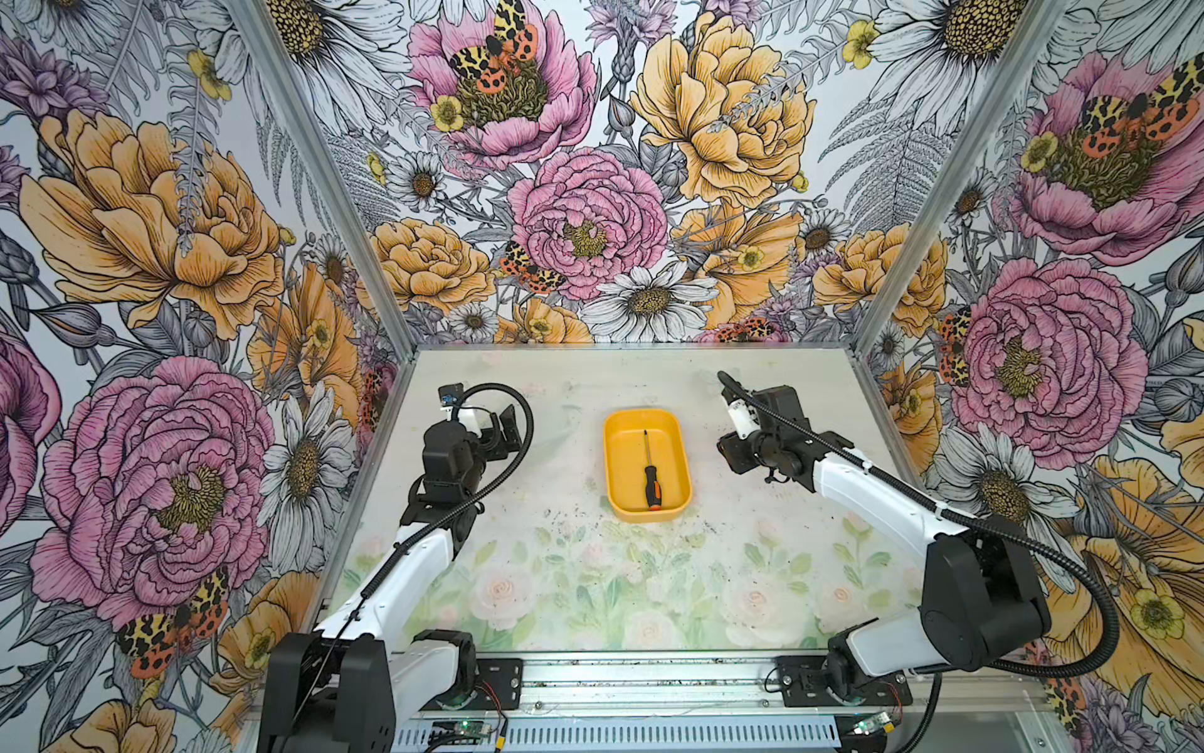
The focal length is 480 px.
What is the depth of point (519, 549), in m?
0.901
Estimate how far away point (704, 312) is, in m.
1.203
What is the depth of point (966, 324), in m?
0.910
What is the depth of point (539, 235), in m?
1.037
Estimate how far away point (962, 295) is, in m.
0.923
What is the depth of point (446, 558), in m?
0.595
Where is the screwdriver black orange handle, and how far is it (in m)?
(653, 497), 0.936 m
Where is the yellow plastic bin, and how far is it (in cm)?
(628, 453), 104.4 cm
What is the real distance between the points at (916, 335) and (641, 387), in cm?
63.0
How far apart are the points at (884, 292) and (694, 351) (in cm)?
46.6
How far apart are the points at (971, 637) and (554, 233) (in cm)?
94.4
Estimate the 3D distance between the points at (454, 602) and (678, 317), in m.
0.807
